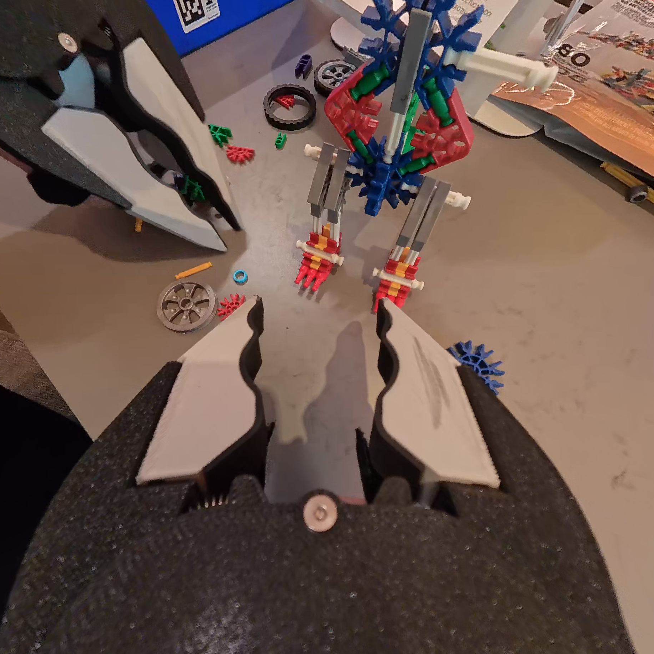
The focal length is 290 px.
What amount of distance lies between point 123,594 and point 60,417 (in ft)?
0.83

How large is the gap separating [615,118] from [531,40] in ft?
0.42

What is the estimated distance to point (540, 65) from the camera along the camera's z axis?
88 mm

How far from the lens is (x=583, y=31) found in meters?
0.29

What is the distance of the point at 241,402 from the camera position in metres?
0.08

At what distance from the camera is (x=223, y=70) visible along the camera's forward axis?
273 millimetres

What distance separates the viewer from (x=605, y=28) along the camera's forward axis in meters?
0.29

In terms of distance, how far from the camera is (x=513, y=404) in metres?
0.18

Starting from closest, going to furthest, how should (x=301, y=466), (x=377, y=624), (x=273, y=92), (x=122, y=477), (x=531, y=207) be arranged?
1. (x=377, y=624)
2. (x=122, y=477)
3. (x=301, y=466)
4. (x=531, y=207)
5. (x=273, y=92)

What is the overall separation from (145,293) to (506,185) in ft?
0.93

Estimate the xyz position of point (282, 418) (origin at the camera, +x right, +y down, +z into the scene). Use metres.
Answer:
(-0.027, 0.055, 0.171)

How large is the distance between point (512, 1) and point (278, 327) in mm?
198

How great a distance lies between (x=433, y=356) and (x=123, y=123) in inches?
8.10

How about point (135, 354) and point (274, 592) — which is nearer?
point (274, 592)

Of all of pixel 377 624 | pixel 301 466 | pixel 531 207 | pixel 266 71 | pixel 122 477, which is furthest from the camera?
pixel 266 71

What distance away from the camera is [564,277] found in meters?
0.20

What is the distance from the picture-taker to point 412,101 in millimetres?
113

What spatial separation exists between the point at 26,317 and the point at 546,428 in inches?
13.32

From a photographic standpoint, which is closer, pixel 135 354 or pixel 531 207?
pixel 135 354

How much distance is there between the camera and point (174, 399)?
0.253ft

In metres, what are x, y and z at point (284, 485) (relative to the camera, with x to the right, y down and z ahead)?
(-0.024, 0.089, 0.159)

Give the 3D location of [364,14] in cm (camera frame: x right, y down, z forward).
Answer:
(1.2, -9.8, 9.1)
